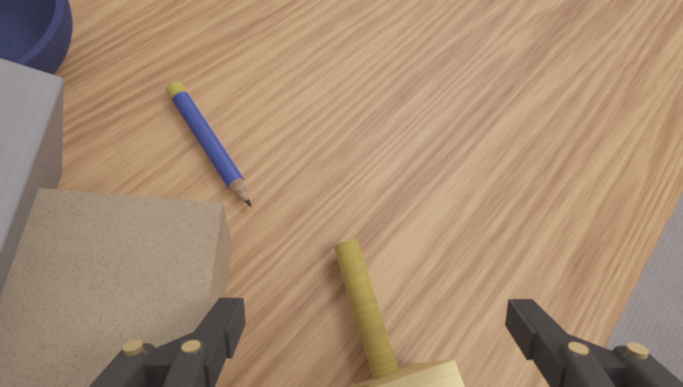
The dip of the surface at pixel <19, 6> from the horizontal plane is 39°.
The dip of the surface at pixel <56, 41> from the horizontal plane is 87°.
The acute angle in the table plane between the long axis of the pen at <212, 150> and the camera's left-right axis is 55°.
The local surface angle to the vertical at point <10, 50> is 90°.
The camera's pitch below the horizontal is 64°.
